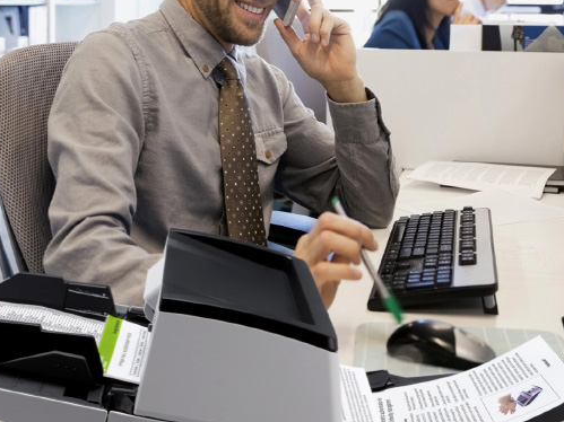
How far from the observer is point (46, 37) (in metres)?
6.58

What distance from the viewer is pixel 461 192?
2121mm

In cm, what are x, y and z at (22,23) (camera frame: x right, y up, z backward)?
(-151, 109, -625)

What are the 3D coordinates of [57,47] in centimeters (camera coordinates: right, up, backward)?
(-34, 25, -163)

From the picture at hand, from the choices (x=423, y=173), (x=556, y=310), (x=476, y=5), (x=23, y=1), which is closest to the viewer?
(x=556, y=310)

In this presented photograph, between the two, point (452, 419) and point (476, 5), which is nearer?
point (452, 419)

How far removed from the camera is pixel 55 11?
699 centimetres

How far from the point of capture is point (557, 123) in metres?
2.37

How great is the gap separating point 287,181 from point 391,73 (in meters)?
0.49

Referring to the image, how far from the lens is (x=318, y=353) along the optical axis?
27.4 inches

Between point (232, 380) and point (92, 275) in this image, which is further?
point (92, 275)

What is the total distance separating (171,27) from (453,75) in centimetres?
86

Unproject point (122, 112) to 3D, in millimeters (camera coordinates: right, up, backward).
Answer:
(-230, 143, -1563)

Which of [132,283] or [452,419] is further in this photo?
[132,283]

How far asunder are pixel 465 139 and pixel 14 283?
5.32ft

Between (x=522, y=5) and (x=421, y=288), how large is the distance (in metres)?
7.48

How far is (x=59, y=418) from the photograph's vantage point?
71 centimetres

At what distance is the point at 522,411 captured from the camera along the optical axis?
0.86m

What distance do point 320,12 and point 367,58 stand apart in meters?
0.56

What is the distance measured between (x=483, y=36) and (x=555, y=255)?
4.78ft

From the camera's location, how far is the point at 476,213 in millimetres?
1656

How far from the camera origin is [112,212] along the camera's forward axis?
56.8 inches

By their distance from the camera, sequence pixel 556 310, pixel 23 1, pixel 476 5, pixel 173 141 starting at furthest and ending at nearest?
pixel 476 5, pixel 23 1, pixel 173 141, pixel 556 310
